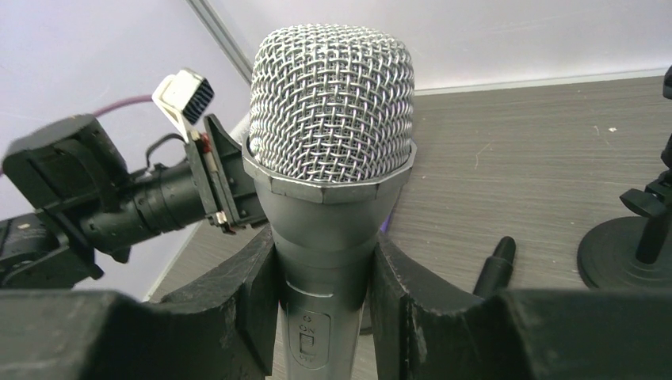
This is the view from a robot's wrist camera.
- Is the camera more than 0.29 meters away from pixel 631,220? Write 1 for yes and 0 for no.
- 1
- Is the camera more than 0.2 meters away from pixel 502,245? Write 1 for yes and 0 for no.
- 1
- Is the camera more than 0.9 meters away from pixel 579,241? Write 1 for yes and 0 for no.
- 0
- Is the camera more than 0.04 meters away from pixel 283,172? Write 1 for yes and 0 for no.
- 1
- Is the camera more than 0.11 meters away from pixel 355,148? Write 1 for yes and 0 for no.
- 0
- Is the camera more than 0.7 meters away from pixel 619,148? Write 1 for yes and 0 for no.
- 0
